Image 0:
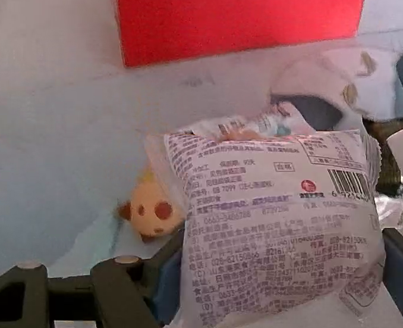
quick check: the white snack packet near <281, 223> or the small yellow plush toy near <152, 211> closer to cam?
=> the white snack packet
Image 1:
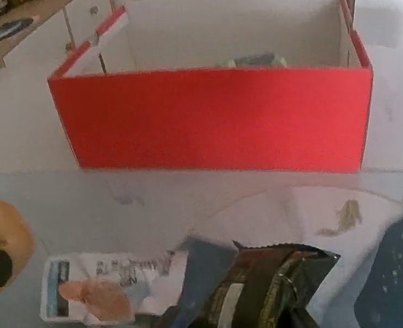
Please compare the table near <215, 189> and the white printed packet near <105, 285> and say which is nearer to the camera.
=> the white printed packet
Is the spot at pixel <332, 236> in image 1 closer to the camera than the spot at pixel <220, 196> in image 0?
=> no
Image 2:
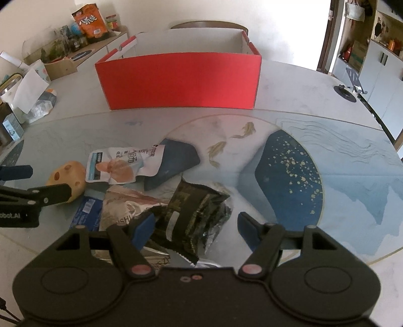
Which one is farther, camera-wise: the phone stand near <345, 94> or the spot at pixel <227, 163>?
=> the phone stand near <345, 94>
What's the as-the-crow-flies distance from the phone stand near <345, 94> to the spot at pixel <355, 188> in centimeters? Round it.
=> 35 centimeters
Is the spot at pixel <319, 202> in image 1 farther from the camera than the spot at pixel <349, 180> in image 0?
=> yes
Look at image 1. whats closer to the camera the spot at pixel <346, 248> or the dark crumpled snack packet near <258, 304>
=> the dark crumpled snack packet near <258, 304>
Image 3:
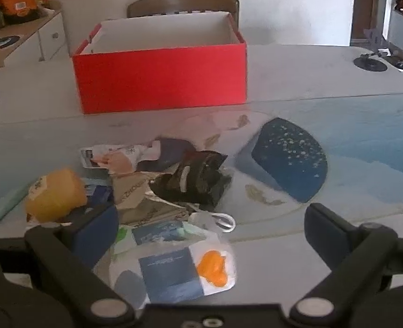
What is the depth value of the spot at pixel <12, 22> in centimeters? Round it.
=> 111 centimeters
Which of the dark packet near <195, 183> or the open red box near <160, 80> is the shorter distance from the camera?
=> the dark packet
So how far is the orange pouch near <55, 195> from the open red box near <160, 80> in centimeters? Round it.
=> 27 centimeters
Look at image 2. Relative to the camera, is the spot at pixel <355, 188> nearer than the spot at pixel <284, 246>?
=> no
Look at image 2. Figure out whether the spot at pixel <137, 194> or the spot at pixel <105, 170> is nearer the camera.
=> the spot at pixel <137, 194>
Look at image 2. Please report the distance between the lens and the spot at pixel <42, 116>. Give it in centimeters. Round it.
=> 37 centimeters
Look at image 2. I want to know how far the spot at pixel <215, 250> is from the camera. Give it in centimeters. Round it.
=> 18 centimeters
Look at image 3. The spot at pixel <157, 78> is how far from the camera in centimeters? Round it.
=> 54 centimeters
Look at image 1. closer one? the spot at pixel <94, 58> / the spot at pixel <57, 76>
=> the spot at pixel <57, 76>
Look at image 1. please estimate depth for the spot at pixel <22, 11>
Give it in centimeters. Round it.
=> 96 centimeters
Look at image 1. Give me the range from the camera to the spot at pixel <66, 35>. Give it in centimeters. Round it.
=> 96 centimeters
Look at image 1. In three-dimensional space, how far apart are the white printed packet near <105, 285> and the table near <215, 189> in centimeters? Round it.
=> 13 centimeters
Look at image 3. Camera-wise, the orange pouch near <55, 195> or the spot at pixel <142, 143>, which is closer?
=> the orange pouch near <55, 195>
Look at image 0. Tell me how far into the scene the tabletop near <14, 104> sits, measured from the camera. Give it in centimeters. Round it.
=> 43 centimeters
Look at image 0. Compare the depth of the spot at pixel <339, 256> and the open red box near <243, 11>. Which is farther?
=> the open red box near <243, 11>
